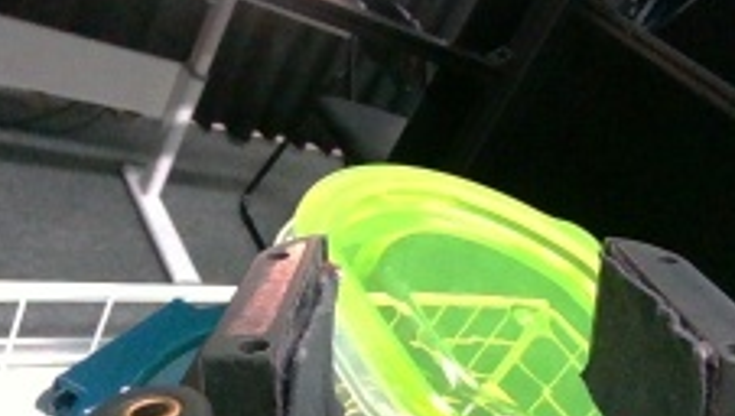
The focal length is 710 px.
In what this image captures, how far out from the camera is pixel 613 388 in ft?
0.311

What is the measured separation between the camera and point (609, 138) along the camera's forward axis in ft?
4.346

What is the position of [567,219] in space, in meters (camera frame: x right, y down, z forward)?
(0.392, 0.023, 1.370)

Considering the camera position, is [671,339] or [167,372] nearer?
[671,339]

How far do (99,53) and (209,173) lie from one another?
0.629 meters

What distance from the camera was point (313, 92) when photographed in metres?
2.484

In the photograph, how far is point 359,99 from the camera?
7.970ft

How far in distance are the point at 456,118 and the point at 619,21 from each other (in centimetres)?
37.9

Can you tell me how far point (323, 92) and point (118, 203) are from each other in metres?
0.892

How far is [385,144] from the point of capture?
69.66 inches

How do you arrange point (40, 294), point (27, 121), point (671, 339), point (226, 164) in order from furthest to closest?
point (226, 164) → point (27, 121) → point (40, 294) → point (671, 339)

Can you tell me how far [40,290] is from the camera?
0.208 m

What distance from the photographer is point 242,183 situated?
7.416 ft

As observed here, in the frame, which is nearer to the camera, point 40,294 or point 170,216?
point 40,294

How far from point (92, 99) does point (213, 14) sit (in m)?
0.344

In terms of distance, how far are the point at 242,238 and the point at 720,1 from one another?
1300mm

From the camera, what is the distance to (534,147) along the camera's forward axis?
144.0cm

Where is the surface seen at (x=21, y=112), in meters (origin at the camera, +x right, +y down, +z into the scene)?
(-0.949, -0.259, 2.011)

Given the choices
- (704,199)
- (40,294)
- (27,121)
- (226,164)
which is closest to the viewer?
(40,294)

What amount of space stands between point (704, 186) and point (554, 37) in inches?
16.15

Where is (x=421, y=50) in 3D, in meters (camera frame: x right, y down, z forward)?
(0.102, -0.291, 1.344)

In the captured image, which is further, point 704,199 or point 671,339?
point 704,199

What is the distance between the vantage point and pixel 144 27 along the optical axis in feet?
6.665
